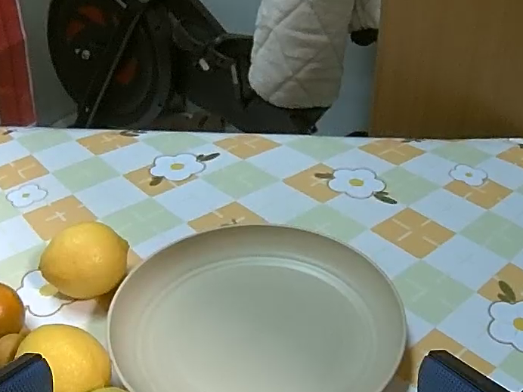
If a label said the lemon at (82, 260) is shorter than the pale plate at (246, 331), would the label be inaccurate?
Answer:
no
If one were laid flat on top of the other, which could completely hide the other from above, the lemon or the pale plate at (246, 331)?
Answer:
the pale plate
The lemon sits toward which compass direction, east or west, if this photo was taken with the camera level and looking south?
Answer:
east
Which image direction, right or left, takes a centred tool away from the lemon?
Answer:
right
